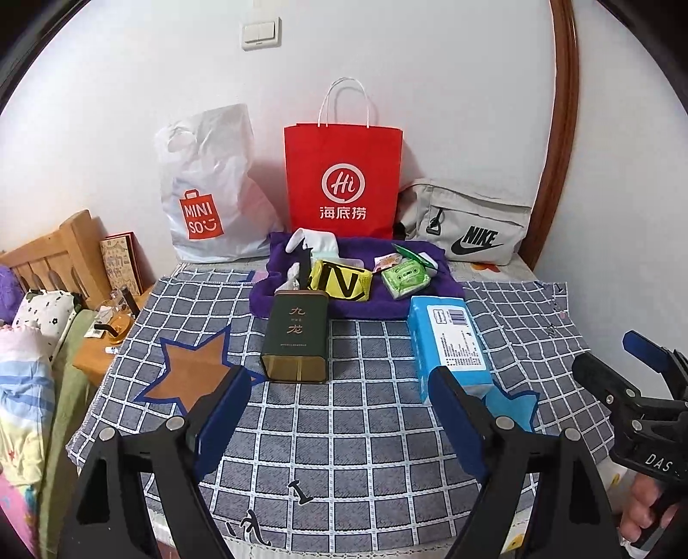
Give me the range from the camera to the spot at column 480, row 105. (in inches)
18.1in
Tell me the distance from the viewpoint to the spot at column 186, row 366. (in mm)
338mm
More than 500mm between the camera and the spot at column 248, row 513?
no
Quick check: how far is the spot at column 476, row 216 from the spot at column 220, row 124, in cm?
55.0cm
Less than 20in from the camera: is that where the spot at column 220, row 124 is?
yes
